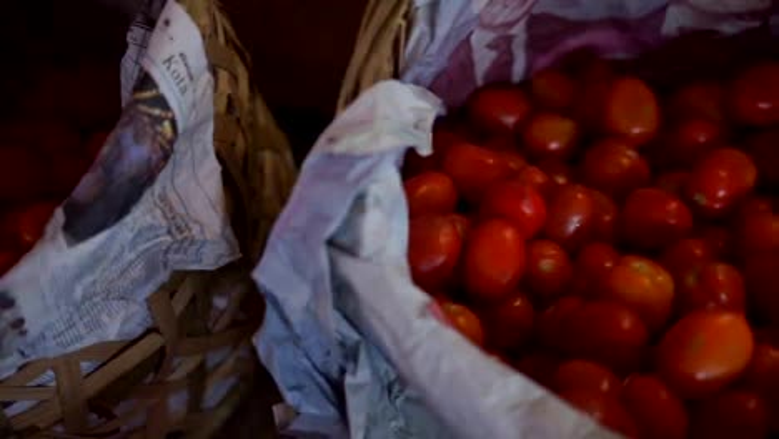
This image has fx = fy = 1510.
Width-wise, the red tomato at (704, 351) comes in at 4.6 cm.
